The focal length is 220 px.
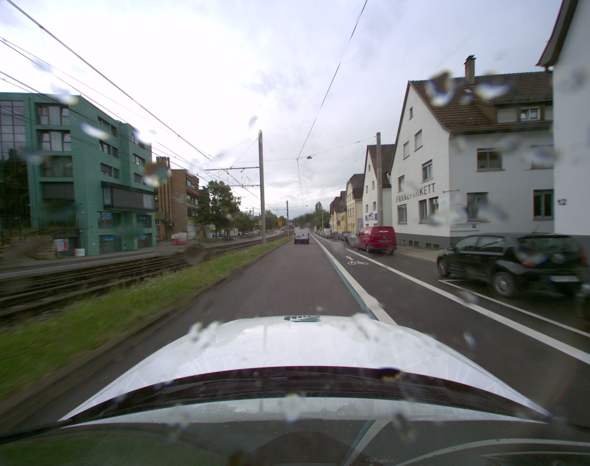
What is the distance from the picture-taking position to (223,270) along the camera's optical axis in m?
7.90

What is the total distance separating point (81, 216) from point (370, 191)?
36340 mm

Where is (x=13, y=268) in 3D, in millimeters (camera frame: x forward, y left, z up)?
(13841, 17887, -2275)

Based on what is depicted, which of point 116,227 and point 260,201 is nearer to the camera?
point 260,201

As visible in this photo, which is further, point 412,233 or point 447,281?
point 412,233

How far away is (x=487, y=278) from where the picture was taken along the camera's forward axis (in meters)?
5.55

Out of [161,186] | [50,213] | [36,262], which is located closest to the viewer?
[36,262]

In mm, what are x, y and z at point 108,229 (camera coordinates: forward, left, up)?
(28658, 24752, 222)

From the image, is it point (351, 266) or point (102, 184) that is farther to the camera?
point (102, 184)

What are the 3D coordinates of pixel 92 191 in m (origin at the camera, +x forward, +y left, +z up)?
(26.31, 24.62, 4.72)

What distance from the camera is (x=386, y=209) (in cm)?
2698

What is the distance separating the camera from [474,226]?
46.1ft

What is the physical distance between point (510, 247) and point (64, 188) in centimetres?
3776

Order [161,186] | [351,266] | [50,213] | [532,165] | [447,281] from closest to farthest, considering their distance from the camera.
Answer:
[447,281], [351,266], [532,165], [50,213], [161,186]

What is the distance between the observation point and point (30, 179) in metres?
24.5

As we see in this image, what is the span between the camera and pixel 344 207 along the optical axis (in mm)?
56811

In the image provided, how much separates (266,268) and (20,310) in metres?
6.55

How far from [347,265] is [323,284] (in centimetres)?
389

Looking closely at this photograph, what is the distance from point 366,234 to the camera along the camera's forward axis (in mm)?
16295

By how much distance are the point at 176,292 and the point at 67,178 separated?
31.7 m

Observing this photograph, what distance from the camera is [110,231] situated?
2906 centimetres

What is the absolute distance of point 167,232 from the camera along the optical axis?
1897 inches

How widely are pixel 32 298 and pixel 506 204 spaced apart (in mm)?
21753
